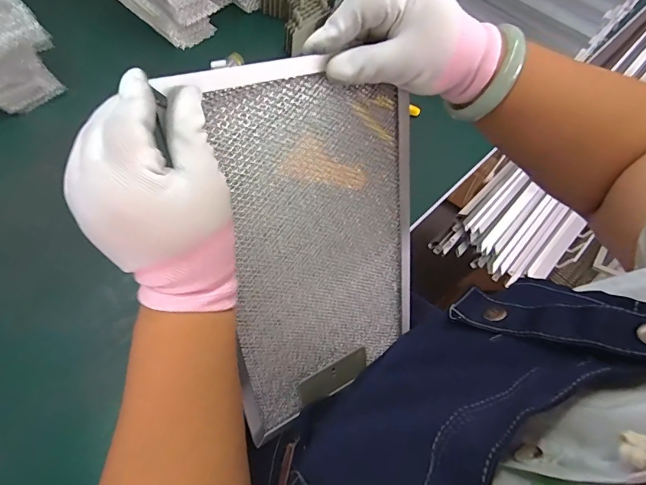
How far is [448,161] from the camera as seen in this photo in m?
0.529

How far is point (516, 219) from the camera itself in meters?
0.650

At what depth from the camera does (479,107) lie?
0.326 metres

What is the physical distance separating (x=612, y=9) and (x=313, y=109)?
48.7 cm

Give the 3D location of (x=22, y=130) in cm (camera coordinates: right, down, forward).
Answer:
(-39.5, -14.7, 49.3)

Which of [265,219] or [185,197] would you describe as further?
[265,219]

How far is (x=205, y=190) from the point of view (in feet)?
0.749

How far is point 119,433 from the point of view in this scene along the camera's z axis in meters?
0.230

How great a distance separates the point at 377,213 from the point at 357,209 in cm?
2.6

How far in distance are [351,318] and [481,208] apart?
35.4cm

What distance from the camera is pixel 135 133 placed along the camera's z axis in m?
0.193

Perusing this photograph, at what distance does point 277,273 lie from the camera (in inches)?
13.24

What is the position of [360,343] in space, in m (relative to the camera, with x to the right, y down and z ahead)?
(0.038, 0.108, 0.438)

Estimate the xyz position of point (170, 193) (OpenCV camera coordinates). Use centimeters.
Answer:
(-8.1, -2.6, 20.7)

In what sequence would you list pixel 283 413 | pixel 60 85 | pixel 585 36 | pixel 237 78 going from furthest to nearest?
pixel 585 36, pixel 60 85, pixel 283 413, pixel 237 78

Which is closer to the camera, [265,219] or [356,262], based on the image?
[265,219]

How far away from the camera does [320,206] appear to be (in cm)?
33.4

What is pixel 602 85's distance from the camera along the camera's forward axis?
0.320 metres

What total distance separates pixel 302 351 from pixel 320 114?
0.225 meters

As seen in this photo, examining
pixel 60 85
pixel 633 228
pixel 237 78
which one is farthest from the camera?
pixel 60 85

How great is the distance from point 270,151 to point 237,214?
52 millimetres

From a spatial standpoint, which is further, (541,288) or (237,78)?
(541,288)

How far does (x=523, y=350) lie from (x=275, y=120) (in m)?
0.211
